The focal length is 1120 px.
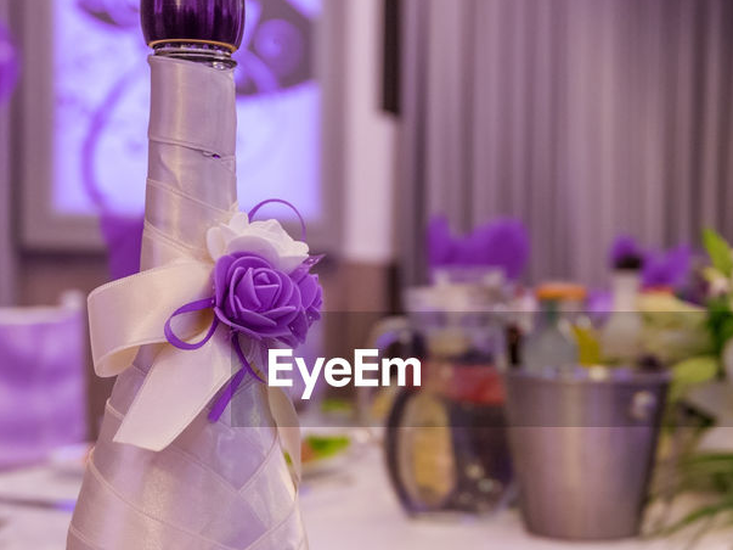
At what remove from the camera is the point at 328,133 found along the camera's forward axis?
13.4 ft

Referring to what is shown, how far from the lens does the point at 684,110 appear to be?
21.3 ft

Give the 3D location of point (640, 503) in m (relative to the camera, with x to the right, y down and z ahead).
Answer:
(0.22, 0.18, 0.88)

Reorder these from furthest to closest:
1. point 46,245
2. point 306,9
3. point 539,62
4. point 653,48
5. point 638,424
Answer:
1. point 653,48
2. point 539,62
3. point 306,9
4. point 46,245
5. point 638,424

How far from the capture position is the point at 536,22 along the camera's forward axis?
196 inches

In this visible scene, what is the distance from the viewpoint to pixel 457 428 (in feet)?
3.08

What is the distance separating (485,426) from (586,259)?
14.8 ft

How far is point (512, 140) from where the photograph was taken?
479 cm

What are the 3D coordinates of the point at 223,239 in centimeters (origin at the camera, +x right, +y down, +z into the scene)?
(-5, -1, 38)

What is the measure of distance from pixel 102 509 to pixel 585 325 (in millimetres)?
757

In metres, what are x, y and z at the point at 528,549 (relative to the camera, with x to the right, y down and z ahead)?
(0.13, 0.21, 0.85)

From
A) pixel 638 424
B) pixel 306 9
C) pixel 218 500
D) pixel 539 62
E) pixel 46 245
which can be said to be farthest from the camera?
pixel 539 62

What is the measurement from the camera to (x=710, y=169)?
6548 millimetres

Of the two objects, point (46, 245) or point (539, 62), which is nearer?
point (46, 245)

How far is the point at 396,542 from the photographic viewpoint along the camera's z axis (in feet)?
2.92

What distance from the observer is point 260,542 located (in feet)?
1.23

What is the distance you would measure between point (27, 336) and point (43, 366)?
0.06m

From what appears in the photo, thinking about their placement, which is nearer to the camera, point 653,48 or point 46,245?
point 46,245

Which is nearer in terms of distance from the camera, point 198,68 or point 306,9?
point 198,68

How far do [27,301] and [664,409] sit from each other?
263 cm

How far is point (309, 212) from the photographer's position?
3879 mm

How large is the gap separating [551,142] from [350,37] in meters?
1.29

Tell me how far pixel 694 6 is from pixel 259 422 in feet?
21.8
